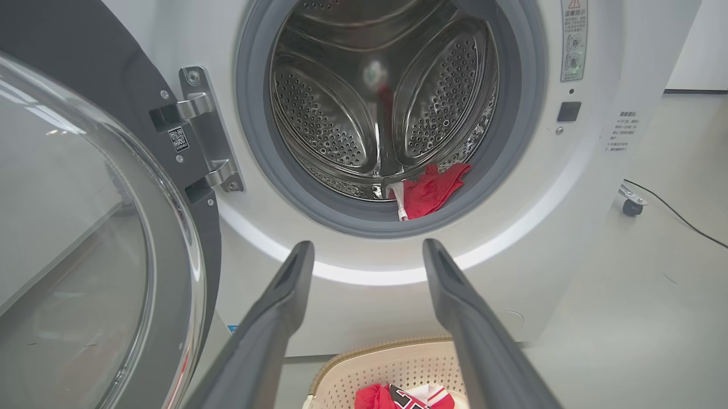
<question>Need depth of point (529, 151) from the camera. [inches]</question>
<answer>12.3 in.</answer>
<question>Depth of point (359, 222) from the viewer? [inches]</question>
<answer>14.3 in.</answer>
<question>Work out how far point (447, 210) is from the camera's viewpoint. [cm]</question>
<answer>34.9 cm.</answer>
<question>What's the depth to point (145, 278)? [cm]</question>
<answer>20.9 cm.</answer>
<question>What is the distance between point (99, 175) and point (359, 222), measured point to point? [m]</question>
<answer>0.257 m.</answer>
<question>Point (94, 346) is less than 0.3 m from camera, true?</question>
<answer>Yep.</answer>
